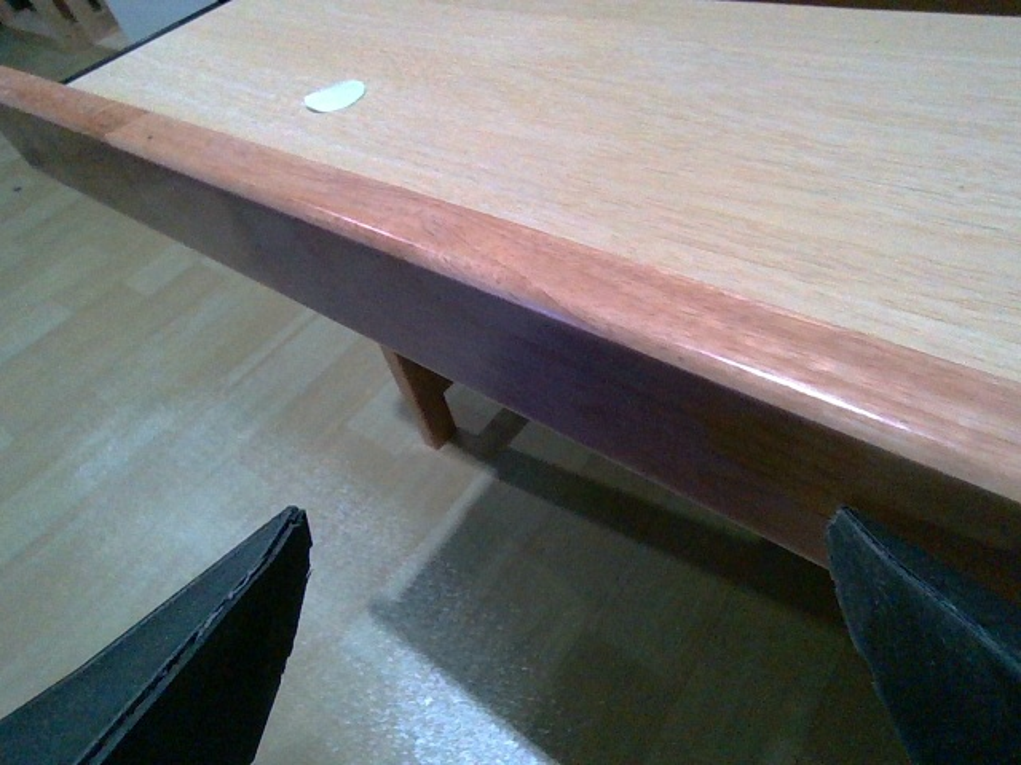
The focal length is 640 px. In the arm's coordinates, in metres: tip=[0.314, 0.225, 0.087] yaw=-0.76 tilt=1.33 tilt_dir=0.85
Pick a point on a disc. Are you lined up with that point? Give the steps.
Disc: at (332, 96)
Spot straight below the gripper: (566, 569)
Gap right in the image ~ -0.082 m
Gap up in the image ~ 0.207 m
Image right, in the arm's axes = (cos(yaw), sin(yaw)) = (cos(-0.76), sin(-0.76)) = (0.725, -0.689)
Image up, in the arm's axes = (-sin(yaw), cos(yaw)) = (0.689, 0.725)
Move = gap right * image right + gap up * image up = -0.082 * (0.725, -0.689) + 0.207 * (0.689, 0.725) = (0.083, 0.207) m
Goal = tip + move = (0.314, 0.225) + (0.083, 0.207) = (0.397, 0.432) m
Length of the move = sqrt(0.083**2 + 0.207**2) = 0.223 m
Lined up (within 0.02 m)? 0.223 >= 0.02, so no
